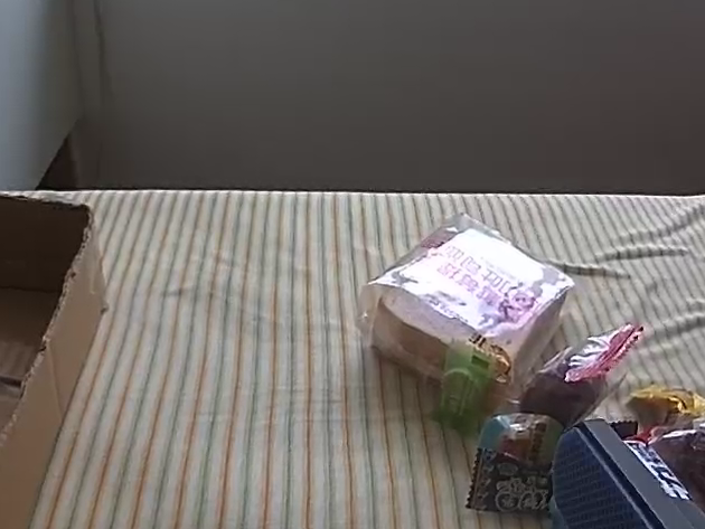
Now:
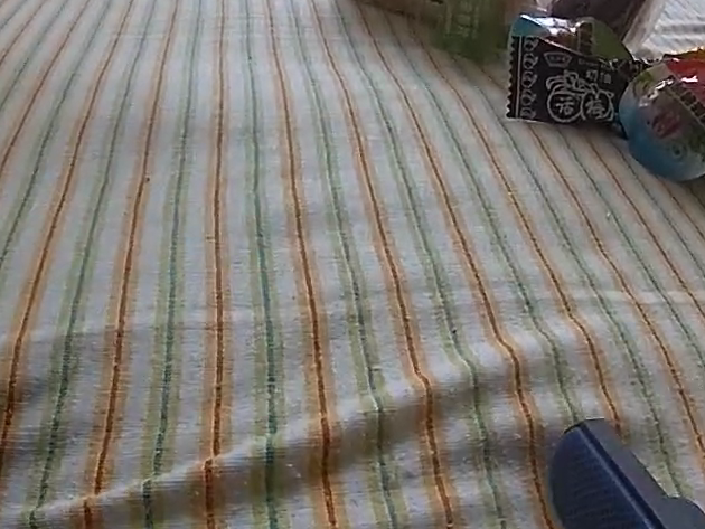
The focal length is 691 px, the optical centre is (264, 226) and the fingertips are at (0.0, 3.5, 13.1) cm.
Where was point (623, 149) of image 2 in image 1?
out of view
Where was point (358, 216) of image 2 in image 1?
out of view
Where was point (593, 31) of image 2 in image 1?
[545, 430]
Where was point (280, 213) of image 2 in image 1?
out of view
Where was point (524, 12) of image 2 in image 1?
[498, 409]
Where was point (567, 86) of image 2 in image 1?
[511, 489]
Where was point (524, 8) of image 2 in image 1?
[500, 402]
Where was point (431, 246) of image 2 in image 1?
out of view
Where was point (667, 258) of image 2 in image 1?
out of view
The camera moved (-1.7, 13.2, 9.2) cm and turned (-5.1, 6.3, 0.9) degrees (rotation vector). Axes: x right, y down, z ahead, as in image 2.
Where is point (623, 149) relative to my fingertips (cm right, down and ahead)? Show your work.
In image 1: out of view, so can't triangulate
Depth ≈ 19.4 cm
Right of the camera ≈ 11.2 cm
Down from the camera ≈ -2.4 cm
Offset = (right, down, depth) - fingertips = (11.2, -2.4, 19.4) - (0.0, 3.5, 13.1) = (11.2, -5.9, 6.3) cm
If I closed now, would that point be between the fingertips? no
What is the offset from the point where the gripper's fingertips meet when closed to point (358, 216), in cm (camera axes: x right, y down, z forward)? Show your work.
In image 1: out of view, so can't triangulate
Depth ≈ 15.8 cm
Right of the camera = (x - centre x) * depth / focal length = (358 - 264) * 15.8 / 691 = 2.1 cm
Down from the camera = (y - centre y) * depth / focal length = (216 - 226) * 15.8 / 691 = -0.2 cm
Offset = (right, down, depth) - fingertips = (2.1, -0.2, 15.8) - (0.0, 3.5, 13.1) = (2.1, -3.7, 2.7) cm
If I closed now, would that point be between the fingertips? no
